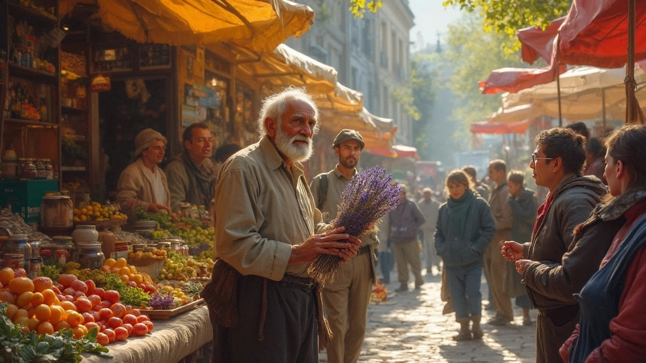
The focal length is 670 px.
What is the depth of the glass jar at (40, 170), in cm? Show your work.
Endpoints: (40, 158), (41, 179)
Real size ≈ 20.8 cm
Apparent size = √((41 - 40)² + (179 - 158)²) = 21 px
Depth = focal length · real size / apparent size = 670 · 20.8 / 21 = 663.6 cm
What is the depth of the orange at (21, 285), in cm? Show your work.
Endpoints: (8, 285), (34, 285)
Real size ≈ 14.6 cm
Apparent size = 34 - 8 = 26 px
Depth = focal length · real size / apparent size = 670 · 14.6 / 26 = 376.2 cm
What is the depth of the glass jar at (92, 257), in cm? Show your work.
Endpoints: (75, 254), (104, 254)
Real size ≈ 22.4 cm
Apparent size = 104 - 75 = 29 px
Depth = focal length · real size / apparent size = 670 · 22.4 / 29 = 517.5 cm
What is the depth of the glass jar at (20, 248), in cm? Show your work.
Endpoints: (26, 234), (26, 269)
Real size ≈ 24.2 cm
Apparent size = 269 - 234 = 35 px
Depth = focal length · real size / apparent size = 670 · 24.2 / 35 = 463.3 cm
